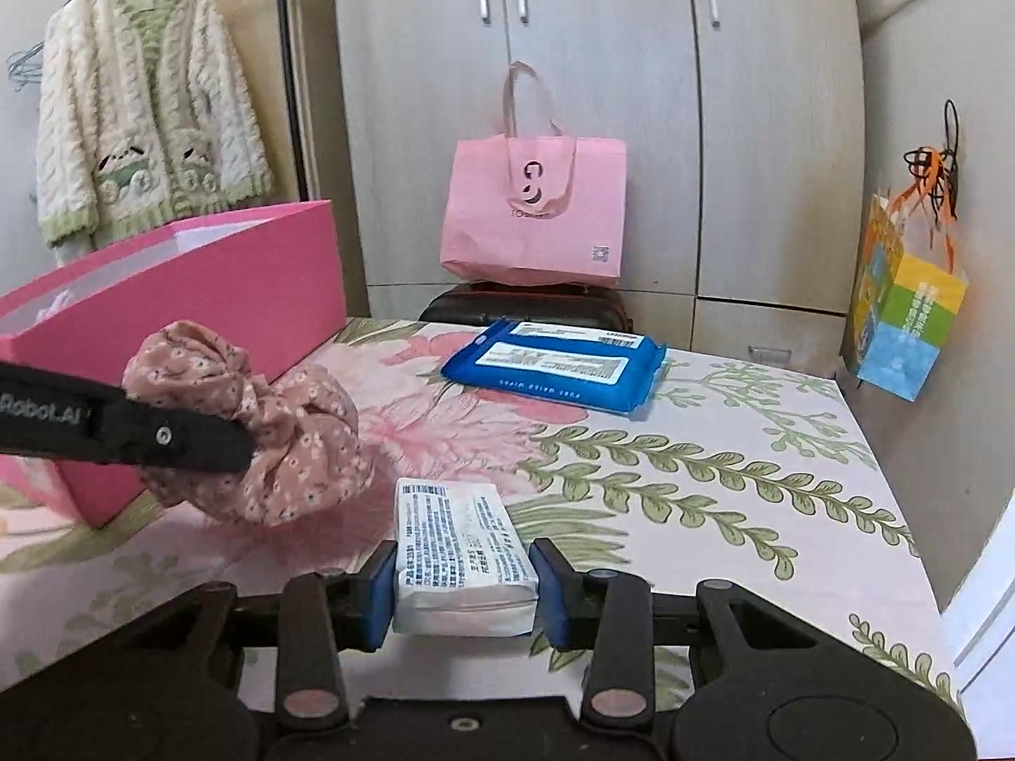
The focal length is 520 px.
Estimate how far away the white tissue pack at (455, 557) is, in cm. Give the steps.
Physical span: about 3.3 cm
Opposite edges: (396, 557), (528, 559)
Apparent span = sqrt((528 - 396)^2 + (559 - 557)^2) = 132 px
Depth = focal length * physical span / apparent span = 520 * 3.3 / 132 = 13.0 cm
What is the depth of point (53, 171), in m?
0.661
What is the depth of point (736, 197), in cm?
79.6
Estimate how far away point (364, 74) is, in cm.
85.6
